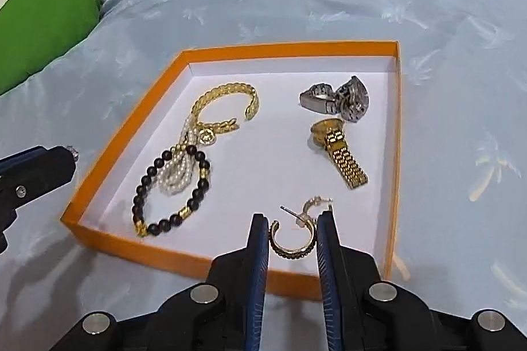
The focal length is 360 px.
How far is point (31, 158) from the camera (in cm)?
13.0
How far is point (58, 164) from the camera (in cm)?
14.2
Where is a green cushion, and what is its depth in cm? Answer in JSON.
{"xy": [16, 16], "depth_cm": 45.8}
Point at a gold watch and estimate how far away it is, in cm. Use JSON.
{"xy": [340, 151], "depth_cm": 23.4}
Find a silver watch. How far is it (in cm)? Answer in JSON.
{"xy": [338, 97], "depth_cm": 27.2}
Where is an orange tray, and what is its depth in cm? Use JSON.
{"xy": [292, 48], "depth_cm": 30.6}
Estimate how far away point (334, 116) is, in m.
0.270
